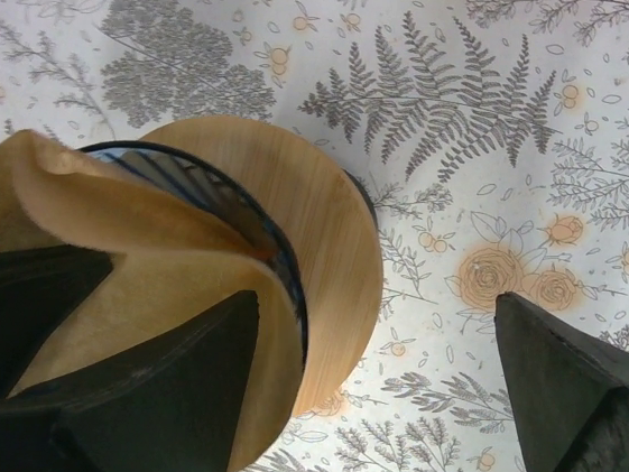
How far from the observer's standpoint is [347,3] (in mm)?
300

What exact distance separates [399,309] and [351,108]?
0.14 m

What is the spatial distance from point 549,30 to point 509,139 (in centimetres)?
6.7

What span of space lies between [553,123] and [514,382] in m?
0.21

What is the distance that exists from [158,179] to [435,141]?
201 mm

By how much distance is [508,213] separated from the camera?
0.29 meters

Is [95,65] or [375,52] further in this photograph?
[95,65]

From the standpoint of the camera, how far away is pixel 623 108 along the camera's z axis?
0.27 meters

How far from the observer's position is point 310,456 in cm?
35.0

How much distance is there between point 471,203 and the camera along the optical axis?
297 mm

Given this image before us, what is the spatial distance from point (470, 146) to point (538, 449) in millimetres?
222

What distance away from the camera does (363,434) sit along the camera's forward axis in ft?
1.11

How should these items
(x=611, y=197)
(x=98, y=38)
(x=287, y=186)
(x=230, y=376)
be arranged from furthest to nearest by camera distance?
(x=98, y=38) > (x=611, y=197) > (x=287, y=186) > (x=230, y=376)

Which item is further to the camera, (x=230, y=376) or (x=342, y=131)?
(x=342, y=131)

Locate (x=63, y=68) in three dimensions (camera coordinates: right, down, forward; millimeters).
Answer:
(-169, -114, 353)

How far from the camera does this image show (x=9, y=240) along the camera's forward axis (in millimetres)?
143

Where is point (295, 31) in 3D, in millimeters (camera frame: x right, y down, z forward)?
(-11, -129, 310)

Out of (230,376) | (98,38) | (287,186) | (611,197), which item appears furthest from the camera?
(98,38)

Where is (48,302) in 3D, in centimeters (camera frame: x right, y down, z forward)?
(-7.4, 1.9, 14.6)

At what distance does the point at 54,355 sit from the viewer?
157mm

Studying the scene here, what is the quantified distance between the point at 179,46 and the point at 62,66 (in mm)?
87

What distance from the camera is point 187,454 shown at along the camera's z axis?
99 mm

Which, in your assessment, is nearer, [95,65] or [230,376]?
[230,376]
